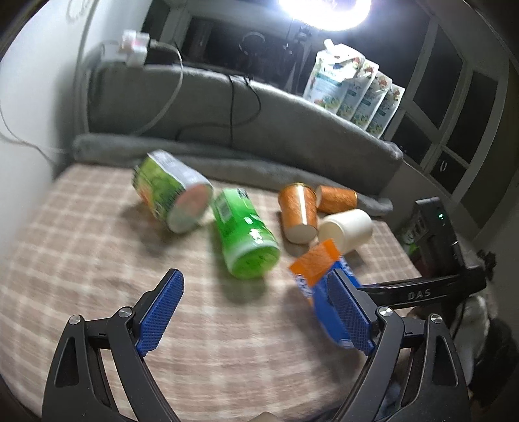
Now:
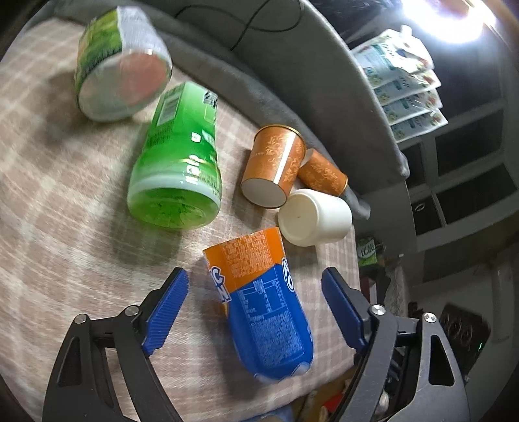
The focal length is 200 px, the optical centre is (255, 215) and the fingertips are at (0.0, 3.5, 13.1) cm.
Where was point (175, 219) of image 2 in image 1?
[258, 269]
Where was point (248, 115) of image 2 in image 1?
[266, 187]
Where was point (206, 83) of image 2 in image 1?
[227, 179]
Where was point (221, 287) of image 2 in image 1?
[306, 287]
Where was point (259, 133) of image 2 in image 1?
[279, 197]
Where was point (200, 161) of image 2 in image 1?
[258, 230]
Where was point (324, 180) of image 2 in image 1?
[339, 203]
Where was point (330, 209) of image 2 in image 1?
[349, 222]
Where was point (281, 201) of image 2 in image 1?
[314, 233]
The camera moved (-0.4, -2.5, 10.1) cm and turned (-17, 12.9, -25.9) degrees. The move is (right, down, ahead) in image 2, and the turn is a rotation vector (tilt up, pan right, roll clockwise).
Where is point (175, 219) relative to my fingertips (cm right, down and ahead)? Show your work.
Same point in image 1: (258, 269)
Lens distortion: too large to triangulate
Estimated depth ≈ 13.6 cm
Right of the camera ≈ -5.8 cm
Down from the camera ≈ 0.3 cm
Offset = (right, down, depth) − fingertips = (-5.8, 0.3, 13.6) − (0.0, 3.5, 13.1) = (-5.8, -3.2, 0.5) cm
If I closed now, would that point be between the fingertips? no
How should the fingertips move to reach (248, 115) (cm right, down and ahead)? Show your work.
Same point in image 1: (266, 187)
Lens distortion: small
With the camera's turn undone = (266, 187) rotated by (17, -12.9, 25.9) degrees = (247, 122)
Disparity in y = 122 − 115 = 7 px, too small to triangulate
Estimated depth ≈ 28.4 cm
Right of the camera ≈ -1.0 cm
Down from the camera ≈ -15.6 cm
Offset = (right, down, depth) − fingertips = (-1.0, -15.6, 28.4) − (0.0, 3.5, 13.1) = (-1.0, -19.1, 15.3) cm
If I closed now, would that point be between the fingertips? no
